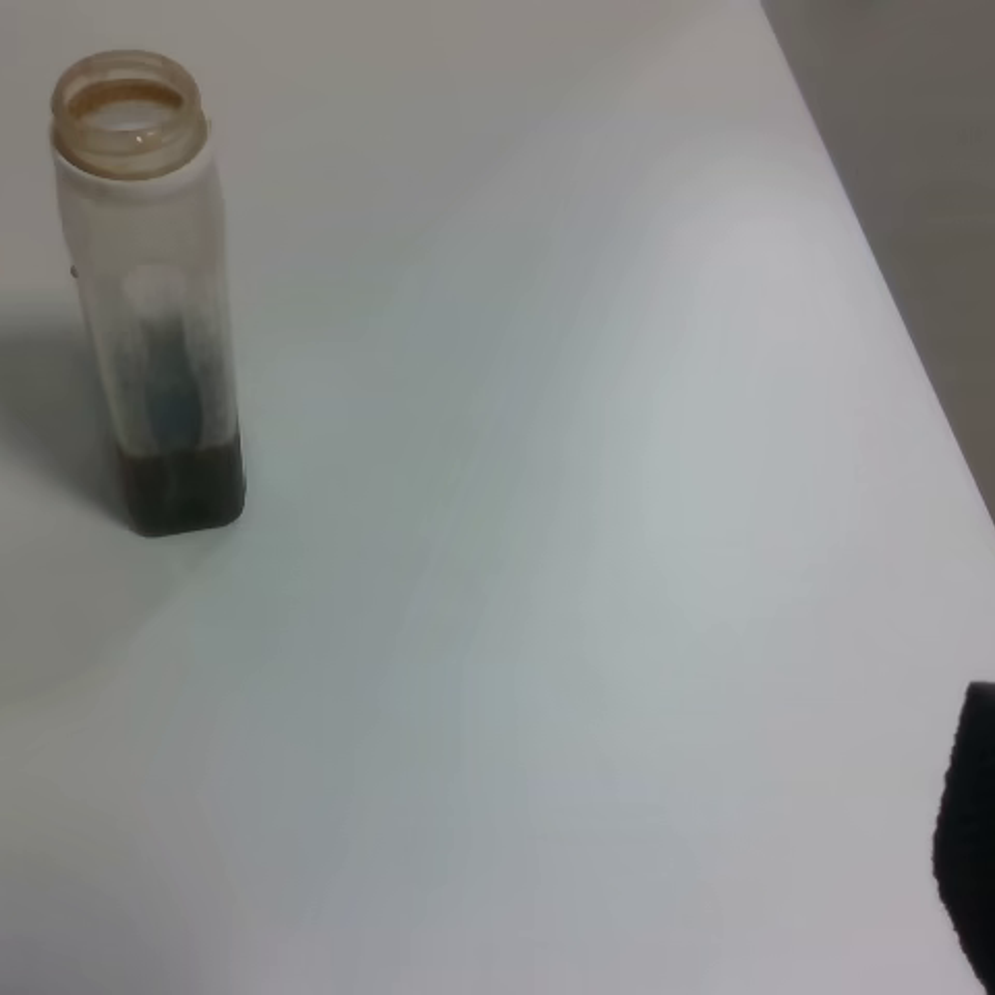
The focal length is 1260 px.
1. In terms of depth, which comes first from the camera: the bottle or the drink? Answer in a sentence.
The bottle is closest.
2. How far do you reckon the drink located at (x=179, y=486) is from the white table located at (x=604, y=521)? (in mm) A rough figure will do. Tell me briefly.
approx 143 millimetres
3. How wide is the bottle, for grasping purposes? (in mm) A rough figure will do. Tell me briefly.
About 39 millimetres, judging by the image.
